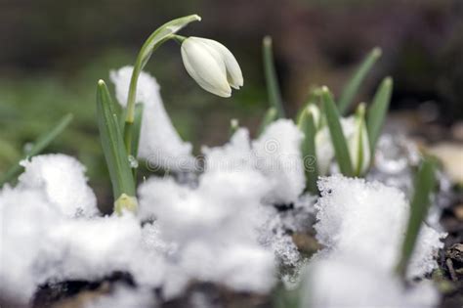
What's your best estimate of how long the white snowdrop flower at (359, 143) is?
Around 2.7 cm
Quick question, how long is the white petal at (205, 66)?
Around 2.3 cm
Measure the width of the white petal at (205, 66) from the image.
Around 1.1 cm
How broad is the green flower stem at (143, 62)?
Around 0.4 cm
What distance is there between the green flower stem at (143, 62) and the white snowdrop flower at (359, 143)?
Around 9.5 cm
